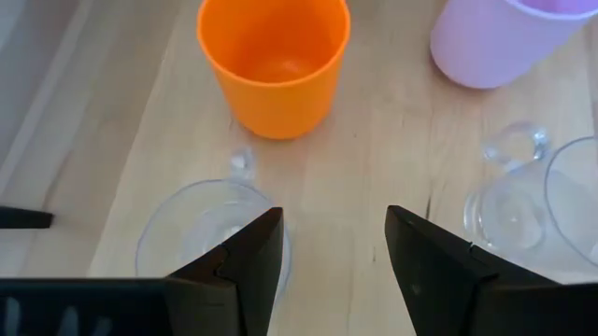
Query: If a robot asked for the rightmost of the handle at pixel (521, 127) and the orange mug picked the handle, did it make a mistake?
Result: no
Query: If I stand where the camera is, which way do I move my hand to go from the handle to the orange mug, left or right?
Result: left
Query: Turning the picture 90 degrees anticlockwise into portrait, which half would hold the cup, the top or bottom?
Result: top
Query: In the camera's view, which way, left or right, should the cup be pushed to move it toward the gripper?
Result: left
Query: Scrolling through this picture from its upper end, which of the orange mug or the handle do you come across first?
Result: the orange mug
